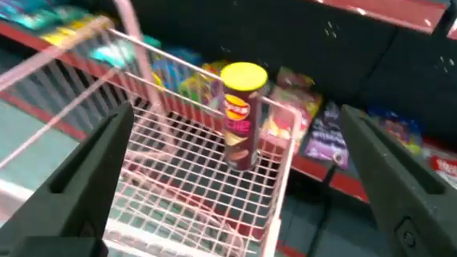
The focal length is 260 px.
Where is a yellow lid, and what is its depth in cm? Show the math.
Pixel: (244, 75)
Endpoints: (220, 76), (266, 76)
Size in pixels = 266 − 220 = 46 px
Physical size ≈ 7.2 cm
Distance = focal length × physical size / size in pixels = 260 × 7.2 / 46 = 40.7 cm
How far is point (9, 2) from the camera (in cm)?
107.3
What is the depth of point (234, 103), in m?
0.42
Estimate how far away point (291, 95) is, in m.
0.82
